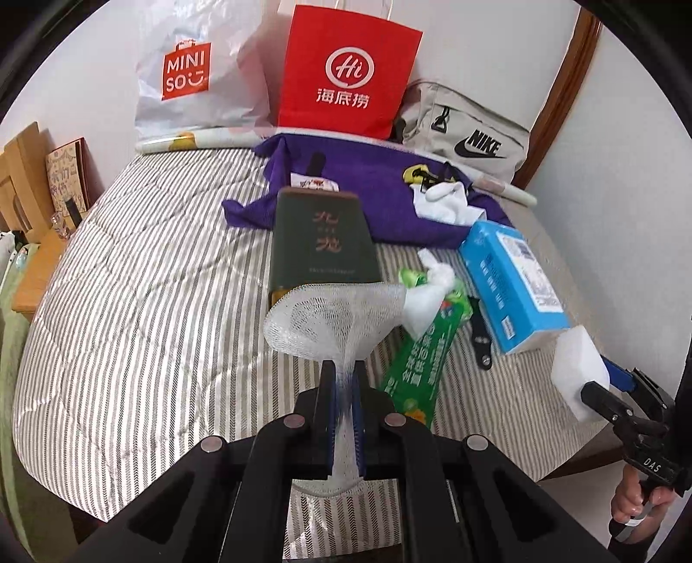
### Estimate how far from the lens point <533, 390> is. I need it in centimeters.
23.5

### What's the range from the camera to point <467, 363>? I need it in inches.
9.3

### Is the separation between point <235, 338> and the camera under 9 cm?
No

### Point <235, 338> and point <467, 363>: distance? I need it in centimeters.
21.4

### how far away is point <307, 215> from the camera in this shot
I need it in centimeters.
20.7

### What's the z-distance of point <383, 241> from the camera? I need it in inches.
11.9

